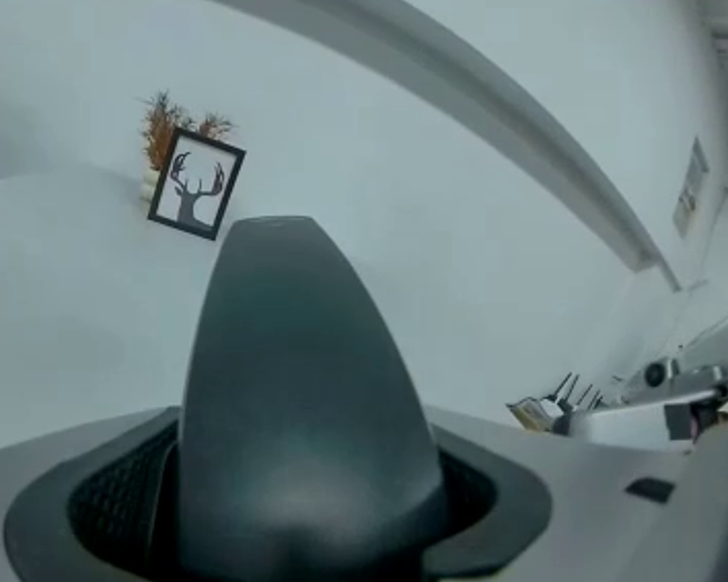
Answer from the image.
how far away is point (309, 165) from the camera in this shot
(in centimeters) about 80.8 centimeters
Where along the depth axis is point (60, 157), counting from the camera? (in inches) about 20.9 inches
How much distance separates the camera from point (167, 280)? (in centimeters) about 36.9 centimeters
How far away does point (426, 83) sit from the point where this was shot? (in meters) about 0.814 meters
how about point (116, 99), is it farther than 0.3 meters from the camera yep
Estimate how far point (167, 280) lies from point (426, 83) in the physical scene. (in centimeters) about 87.6 centimeters
